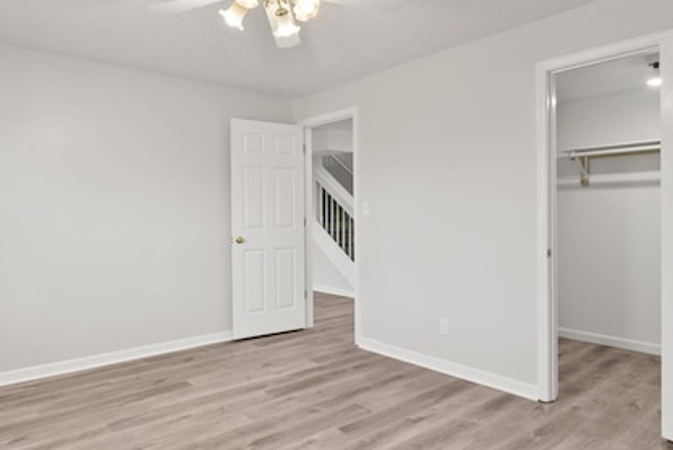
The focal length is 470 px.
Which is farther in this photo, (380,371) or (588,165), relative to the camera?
(588,165)

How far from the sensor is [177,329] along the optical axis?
4.25 meters

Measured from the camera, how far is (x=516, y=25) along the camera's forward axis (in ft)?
10.4

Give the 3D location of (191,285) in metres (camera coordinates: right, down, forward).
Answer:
(-1.35, 0.56, 4.34)

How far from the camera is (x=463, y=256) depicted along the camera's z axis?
11.6 ft

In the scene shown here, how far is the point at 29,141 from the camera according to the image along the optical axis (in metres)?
3.49

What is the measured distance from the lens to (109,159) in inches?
152

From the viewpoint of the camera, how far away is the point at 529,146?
3.14 m

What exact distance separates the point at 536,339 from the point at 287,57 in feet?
9.01

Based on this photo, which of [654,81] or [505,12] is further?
[654,81]

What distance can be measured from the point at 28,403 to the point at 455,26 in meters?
3.77

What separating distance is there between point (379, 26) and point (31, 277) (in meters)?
3.13

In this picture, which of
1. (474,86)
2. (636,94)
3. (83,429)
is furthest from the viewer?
(636,94)

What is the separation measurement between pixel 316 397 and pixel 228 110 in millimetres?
2829

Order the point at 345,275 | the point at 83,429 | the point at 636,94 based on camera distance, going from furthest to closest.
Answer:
the point at 345,275
the point at 636,94
the point at 83,429

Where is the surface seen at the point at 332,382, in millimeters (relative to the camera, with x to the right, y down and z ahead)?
(-32, 1143, 3429)

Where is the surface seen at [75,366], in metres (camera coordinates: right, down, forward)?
(-2.07, 1.12, 3.69)

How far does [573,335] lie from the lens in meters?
4.63

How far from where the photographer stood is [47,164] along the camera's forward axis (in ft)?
11.7

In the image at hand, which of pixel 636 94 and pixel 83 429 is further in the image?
pixel 636 94

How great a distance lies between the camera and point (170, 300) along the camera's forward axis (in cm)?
421

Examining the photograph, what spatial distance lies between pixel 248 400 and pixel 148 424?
0.63m

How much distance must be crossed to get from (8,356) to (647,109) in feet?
18.2
